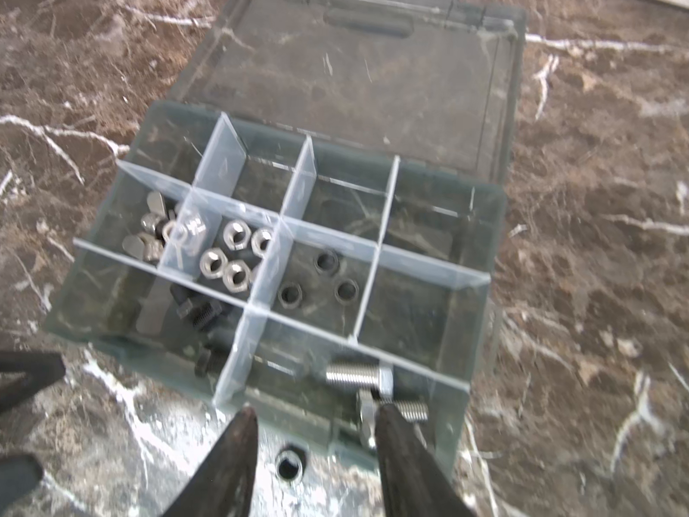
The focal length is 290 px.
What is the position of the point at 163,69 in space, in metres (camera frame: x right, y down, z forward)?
(-0.203, -0.198, 0.304)

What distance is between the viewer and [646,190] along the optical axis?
269 mm

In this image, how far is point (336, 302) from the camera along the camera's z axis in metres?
0.246

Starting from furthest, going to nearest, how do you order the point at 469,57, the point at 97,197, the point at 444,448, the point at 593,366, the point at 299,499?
the point at 469,57
the point at 97,197
the point at 593,366
the point at 299,499
the point at 444,448

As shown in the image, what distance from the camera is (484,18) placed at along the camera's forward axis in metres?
0.310

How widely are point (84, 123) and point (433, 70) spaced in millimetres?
373

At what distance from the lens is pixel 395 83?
0.295 meters

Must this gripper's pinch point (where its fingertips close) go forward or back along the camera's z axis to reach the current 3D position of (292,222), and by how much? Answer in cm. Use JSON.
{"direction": "forward", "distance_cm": 11.1}

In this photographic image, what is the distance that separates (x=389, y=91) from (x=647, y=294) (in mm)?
266

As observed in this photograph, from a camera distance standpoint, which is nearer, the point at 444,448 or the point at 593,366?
the point at 444,448

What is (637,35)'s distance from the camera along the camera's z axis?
1.000 ft

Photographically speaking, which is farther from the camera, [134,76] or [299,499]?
[134,76]

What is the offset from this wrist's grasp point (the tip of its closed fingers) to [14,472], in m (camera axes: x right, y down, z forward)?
(-0.117, 0.028, 0.007)

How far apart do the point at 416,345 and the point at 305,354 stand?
8.9 centimetres

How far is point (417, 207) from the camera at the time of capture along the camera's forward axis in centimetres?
26.3

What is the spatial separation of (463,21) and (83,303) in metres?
0.454

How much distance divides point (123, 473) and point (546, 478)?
1.043ft

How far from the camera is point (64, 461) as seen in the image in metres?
0.219

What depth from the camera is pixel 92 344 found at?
21.0cm

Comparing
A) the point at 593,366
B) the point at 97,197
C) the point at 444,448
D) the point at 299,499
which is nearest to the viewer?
the point at 444,448

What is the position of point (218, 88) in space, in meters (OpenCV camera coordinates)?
(-0.135, -0.170, 0.296)

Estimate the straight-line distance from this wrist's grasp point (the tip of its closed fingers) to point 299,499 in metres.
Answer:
0.170

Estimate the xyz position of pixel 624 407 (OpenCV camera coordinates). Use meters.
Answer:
(0.200, 0.100, 0.232)

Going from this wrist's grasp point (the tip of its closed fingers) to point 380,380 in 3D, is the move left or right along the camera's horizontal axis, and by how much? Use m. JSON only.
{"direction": "right", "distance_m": 0.034}

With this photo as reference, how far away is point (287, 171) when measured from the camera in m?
0.270

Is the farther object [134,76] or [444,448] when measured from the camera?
[134,76]

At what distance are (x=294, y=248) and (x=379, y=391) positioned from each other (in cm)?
12.7
